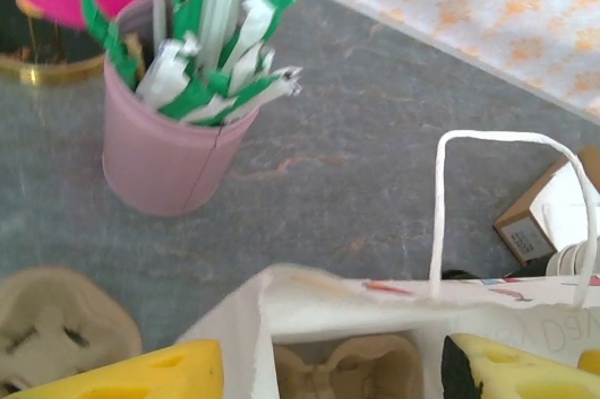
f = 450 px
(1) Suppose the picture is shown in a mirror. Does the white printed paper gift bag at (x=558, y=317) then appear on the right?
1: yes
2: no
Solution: 2: no
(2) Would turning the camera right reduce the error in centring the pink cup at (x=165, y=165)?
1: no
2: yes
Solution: 1: no
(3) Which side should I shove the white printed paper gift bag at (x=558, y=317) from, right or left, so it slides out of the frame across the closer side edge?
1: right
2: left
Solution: 2: left
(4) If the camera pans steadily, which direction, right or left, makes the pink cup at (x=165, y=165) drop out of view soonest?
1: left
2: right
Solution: 2: right
